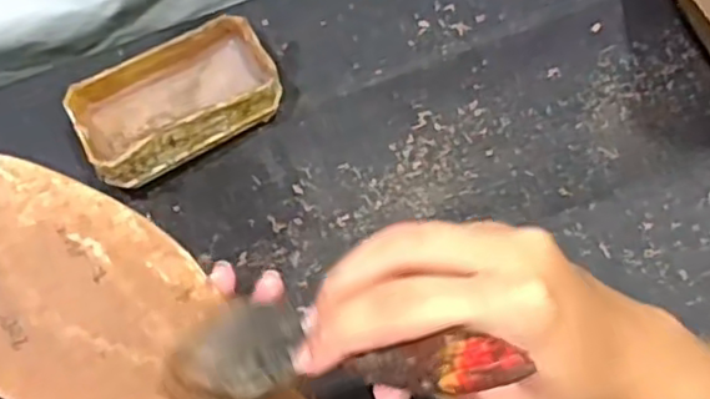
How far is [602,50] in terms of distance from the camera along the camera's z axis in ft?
1.86

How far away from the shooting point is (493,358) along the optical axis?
218mm

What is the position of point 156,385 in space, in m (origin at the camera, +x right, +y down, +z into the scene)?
(-0.083, 0.079, 0.328)

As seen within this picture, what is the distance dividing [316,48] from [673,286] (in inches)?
10.92

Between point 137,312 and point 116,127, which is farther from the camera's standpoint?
point 116,127

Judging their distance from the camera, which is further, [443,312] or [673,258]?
[673,258]

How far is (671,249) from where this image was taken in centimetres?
47.7

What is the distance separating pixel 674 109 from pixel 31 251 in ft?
1.41

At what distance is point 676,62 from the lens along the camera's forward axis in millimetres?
568

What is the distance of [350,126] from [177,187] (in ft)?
0.40

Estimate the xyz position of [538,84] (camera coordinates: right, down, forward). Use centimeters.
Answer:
(13.0, -8.1, 55.8)

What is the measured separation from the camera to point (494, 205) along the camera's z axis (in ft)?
1.70

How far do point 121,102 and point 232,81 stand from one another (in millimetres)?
74

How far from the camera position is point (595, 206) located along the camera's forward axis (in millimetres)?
497

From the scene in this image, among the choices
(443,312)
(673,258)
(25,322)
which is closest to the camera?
(443,312)

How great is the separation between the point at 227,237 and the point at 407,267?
0.977 ft

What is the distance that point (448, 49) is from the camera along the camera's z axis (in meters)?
0.55

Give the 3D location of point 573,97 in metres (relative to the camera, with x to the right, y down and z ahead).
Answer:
(0.155, -0.071, 0.559)

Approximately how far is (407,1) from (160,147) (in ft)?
0.67

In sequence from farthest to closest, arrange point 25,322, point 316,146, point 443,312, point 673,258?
point 316,146
point 673,258
point 25,322
point 443,312

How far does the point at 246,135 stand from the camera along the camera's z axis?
53.1 centimetres

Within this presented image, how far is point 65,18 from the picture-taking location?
28.93 inches
